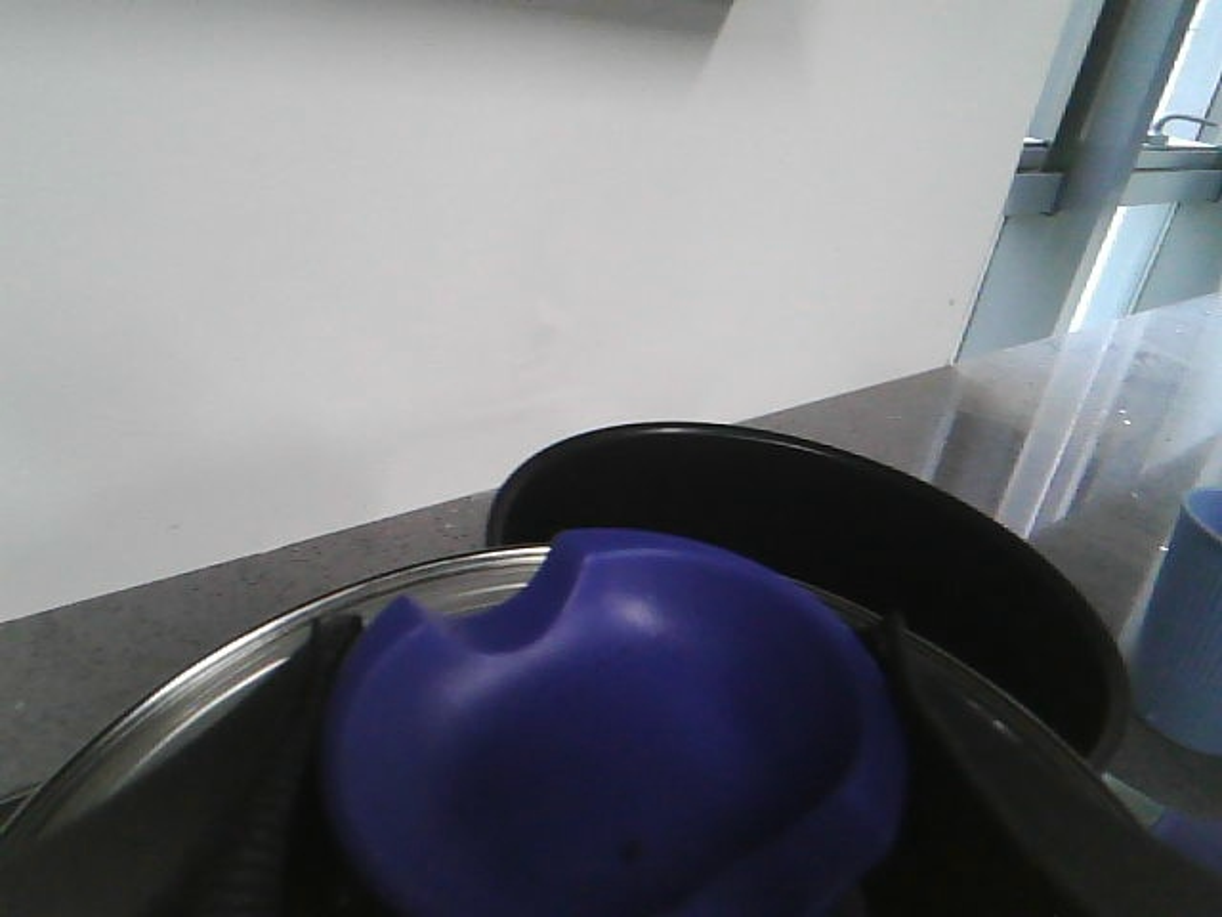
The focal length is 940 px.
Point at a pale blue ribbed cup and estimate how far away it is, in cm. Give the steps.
Location: (1177, 654)
Edges: (1176, 520), (1176, 742)
Apparent size = 742 - 520 = 222 px
Physical size: about 10.0 cm
Distance = focal length * physical size / apparent size = 940 * 10.0 / 222 = 42.3 cm
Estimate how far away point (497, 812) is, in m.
0.080
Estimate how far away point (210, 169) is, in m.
0.358
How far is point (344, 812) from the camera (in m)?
0.076
